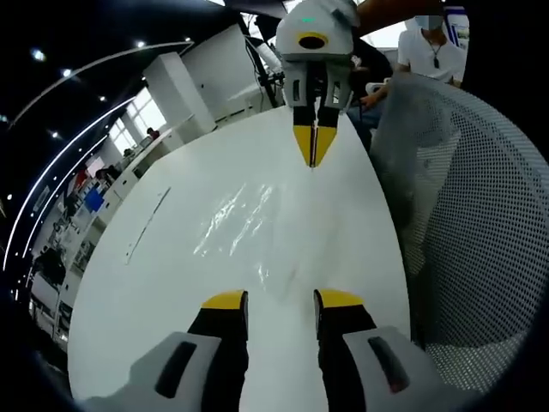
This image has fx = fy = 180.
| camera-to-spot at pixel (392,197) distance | 0.231m |
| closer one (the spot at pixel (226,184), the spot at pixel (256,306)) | the spot at pixel (256,306) |
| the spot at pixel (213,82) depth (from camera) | 3.665m |
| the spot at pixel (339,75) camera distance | 0.157m |
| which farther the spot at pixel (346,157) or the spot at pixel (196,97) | the spot at pixel (196,97) |
